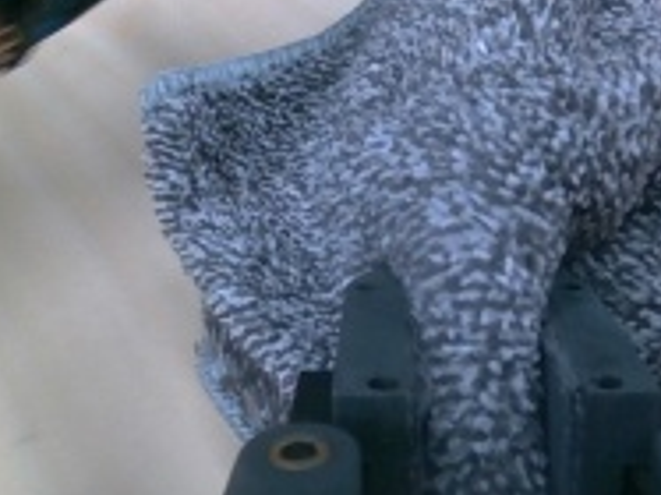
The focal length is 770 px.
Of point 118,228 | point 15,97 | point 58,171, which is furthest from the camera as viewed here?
point 15,97

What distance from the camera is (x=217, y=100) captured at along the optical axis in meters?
0.156

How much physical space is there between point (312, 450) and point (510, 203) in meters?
0.038

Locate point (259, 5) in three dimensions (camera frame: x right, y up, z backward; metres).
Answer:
(-0.023, 0.083, -0.270)

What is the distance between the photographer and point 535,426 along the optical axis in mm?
79

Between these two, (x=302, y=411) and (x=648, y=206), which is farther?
(x=648, y=206)

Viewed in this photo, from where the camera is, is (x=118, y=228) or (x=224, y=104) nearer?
(x=224, y=104)

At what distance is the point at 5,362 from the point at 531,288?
177mm

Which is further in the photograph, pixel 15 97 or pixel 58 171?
pixel 15 97

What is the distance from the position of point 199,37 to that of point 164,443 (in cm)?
14.4

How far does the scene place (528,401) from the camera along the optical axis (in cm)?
7.9

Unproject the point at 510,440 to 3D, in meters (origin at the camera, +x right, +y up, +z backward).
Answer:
(0.019, -0.020, -0.077)

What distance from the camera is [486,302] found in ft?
0.272

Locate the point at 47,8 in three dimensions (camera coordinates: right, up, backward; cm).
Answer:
(-6.1, 5.2, -17.5)

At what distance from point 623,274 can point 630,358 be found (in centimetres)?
2.8

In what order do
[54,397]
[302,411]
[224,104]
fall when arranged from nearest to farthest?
[302,411] < [224,104] < [54,397]

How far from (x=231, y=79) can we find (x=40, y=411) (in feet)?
0.345

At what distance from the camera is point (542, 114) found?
0.320 ft

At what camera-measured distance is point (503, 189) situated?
90 mm

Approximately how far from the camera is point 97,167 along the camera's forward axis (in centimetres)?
25.1

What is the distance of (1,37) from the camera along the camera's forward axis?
7.29 inches

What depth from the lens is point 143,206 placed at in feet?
0.771
